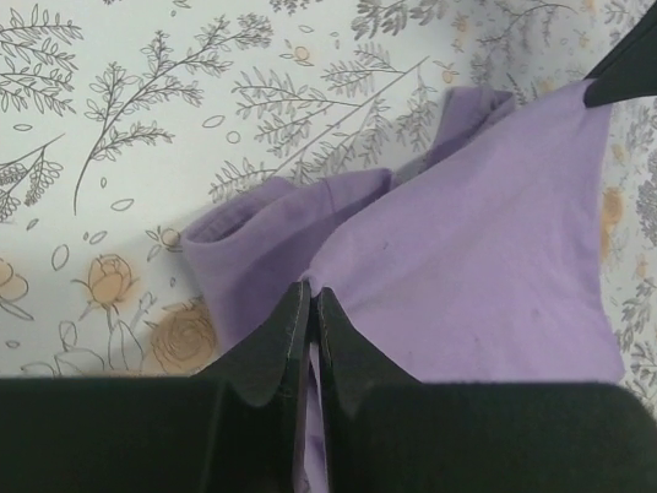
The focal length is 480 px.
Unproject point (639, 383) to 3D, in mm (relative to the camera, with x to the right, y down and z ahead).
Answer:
(261, 115, 409)

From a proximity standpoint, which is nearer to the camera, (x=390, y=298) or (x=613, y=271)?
(x=390, y=298)

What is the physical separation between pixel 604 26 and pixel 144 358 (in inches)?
18.11

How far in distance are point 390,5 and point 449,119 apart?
0.251 ft

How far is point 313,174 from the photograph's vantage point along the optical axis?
0.796 feet

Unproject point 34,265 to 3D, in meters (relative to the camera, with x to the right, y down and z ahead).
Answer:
(-0.108, 0.007, 0.173)

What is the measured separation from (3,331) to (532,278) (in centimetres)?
30.2

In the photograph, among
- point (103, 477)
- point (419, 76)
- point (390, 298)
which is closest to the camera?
point (103, 477)

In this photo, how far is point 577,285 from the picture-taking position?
36.1 cm

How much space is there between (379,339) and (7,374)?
0.545 feet

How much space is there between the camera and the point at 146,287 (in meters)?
0.194

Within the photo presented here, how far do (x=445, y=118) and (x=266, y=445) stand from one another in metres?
0.280

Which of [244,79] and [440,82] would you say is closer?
[244,79]

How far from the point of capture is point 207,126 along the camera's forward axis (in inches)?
8.40

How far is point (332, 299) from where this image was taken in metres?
0.129

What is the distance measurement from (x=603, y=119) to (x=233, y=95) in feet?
0.758

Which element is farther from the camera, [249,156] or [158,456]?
[249,156]

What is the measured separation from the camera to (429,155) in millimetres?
289

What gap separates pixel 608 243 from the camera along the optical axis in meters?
0.398

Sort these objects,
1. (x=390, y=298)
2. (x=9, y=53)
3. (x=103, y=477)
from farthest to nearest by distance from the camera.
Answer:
1. (x=390, y=298)
2. (x=9, y=53)
3. (x=103, y=477)

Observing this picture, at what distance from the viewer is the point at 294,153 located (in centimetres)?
23.8

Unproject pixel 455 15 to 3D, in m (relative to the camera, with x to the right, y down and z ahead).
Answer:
(0.083, -0.151, 0.312)

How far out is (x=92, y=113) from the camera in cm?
18.7
